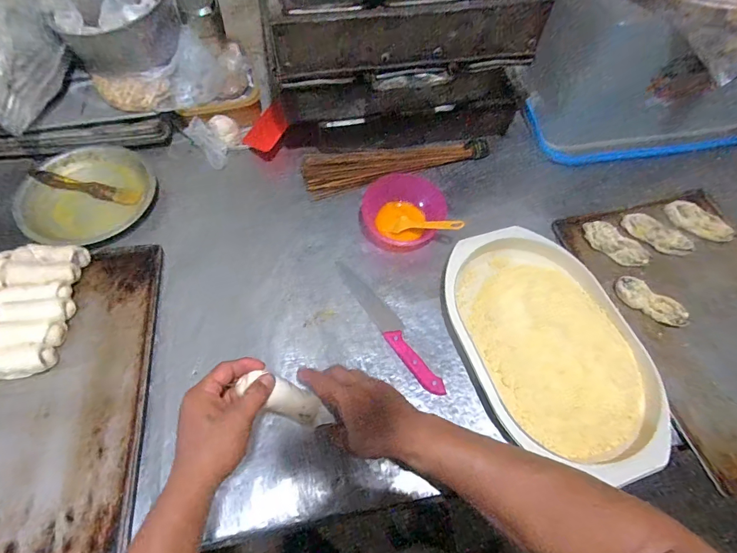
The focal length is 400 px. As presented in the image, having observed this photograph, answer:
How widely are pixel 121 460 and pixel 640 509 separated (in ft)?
1.865

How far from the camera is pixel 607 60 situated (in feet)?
2.356

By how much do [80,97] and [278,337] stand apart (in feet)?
1.855

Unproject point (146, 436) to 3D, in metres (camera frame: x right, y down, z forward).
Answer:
(-0.291, 0.210, 0.518)

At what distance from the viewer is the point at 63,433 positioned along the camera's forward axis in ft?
1.682

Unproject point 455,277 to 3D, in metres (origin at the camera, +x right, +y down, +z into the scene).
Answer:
(0.135, 0.002, 0.615)

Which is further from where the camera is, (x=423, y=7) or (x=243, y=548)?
(x=423, y=7)

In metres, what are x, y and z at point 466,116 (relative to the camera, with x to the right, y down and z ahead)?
(0.182, -0.299, 0.739)

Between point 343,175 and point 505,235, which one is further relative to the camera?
point 343,175

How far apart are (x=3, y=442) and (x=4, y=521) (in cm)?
9.5

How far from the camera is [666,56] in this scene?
2.176 feet

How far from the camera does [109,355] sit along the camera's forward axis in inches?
22.19

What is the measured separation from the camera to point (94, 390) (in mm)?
540

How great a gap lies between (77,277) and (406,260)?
0.523m

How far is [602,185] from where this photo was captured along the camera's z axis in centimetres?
80.2

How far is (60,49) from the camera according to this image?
67.7 cm

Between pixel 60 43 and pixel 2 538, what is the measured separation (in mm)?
737

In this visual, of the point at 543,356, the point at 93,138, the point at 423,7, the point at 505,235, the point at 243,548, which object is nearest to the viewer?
the point at 243,548

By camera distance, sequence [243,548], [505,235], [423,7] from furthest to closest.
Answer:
[505,235] > [423,7] > [243,548]

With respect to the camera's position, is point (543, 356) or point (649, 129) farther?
point (649, 129)

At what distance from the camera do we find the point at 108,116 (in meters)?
0.706

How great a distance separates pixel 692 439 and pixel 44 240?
39.22 inches

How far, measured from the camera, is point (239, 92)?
29.08 inches
